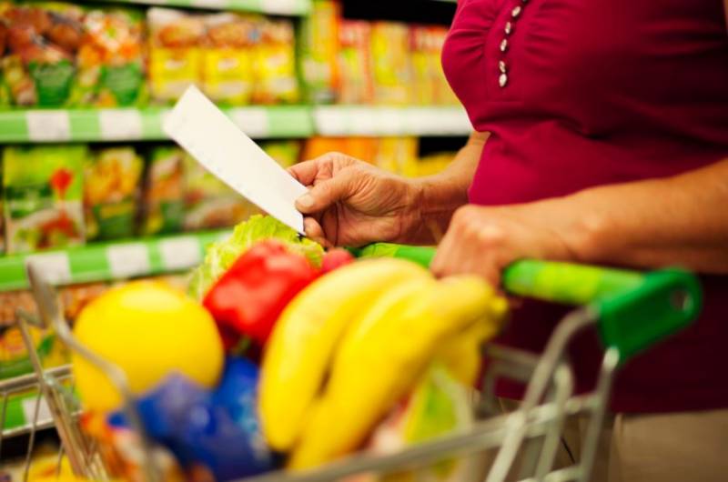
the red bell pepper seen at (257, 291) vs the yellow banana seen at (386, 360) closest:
The yellow banana.
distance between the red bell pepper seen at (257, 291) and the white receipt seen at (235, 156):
0.28 metres.
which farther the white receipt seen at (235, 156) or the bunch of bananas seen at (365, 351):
The white receipt.
